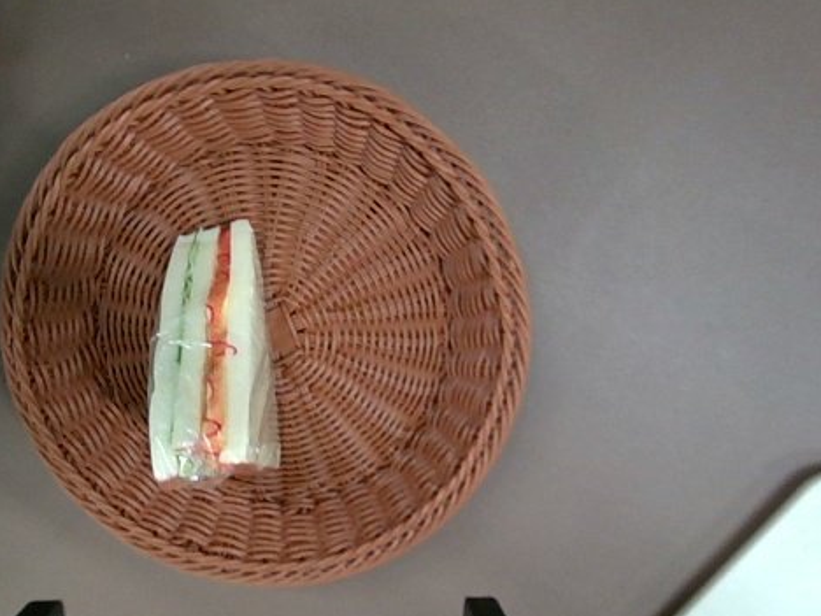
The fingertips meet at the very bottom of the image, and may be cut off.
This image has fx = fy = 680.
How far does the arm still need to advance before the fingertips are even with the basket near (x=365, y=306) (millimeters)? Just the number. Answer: 252
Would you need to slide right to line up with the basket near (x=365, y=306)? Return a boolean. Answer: true
